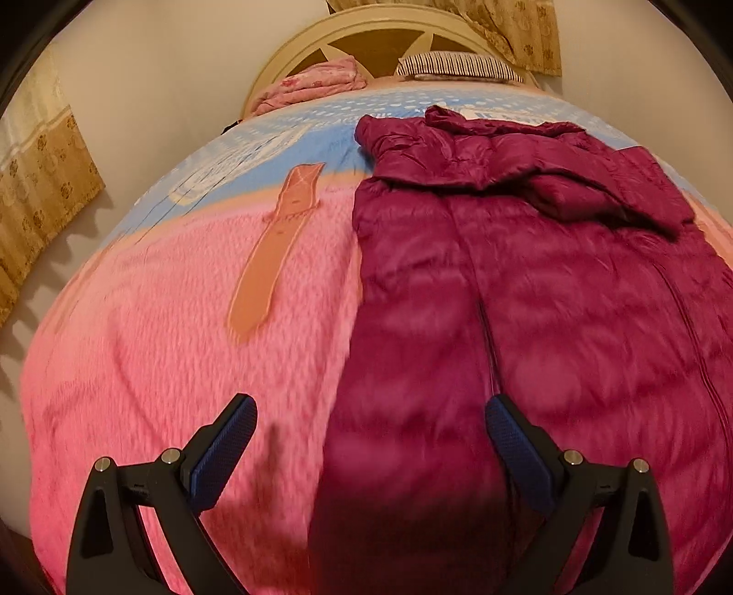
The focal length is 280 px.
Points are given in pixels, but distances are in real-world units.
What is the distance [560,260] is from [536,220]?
0.04 metres

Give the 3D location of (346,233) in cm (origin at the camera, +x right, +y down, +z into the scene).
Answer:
(-1.8, -6.6, 22.1)

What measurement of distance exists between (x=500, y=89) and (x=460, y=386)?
3.976 ft

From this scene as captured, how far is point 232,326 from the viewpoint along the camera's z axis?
0.581ft

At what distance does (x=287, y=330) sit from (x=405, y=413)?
9.5 centimetres

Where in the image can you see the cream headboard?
(366,36)

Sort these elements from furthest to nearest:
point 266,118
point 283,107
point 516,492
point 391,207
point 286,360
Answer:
point 283,107, point 266,118, point 391,207, point 286,360, point 516,492

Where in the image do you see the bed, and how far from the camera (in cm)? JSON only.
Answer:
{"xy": [137, 366], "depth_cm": 16.6}

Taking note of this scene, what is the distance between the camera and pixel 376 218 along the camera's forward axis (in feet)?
0.60

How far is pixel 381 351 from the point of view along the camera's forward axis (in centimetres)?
12.1

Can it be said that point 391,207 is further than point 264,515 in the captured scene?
Yes

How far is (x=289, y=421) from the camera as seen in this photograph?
0.420ft

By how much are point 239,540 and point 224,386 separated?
0.295ft

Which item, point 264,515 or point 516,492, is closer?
point 516,492

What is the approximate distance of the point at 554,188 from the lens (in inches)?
6.03

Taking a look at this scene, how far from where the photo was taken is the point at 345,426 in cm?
10.5

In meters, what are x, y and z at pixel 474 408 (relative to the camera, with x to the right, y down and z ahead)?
(0.041, 0.036, 0.099)

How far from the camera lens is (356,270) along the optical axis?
18.8cm

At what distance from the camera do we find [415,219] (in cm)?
17.3
